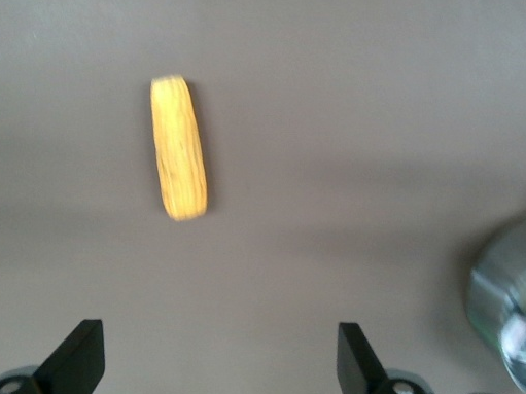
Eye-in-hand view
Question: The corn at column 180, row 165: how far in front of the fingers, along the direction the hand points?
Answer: That'd be 10.8 inches.

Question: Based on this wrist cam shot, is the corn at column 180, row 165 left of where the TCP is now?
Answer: yes

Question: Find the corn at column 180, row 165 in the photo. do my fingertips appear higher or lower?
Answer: The fingertips are lower in the photo.

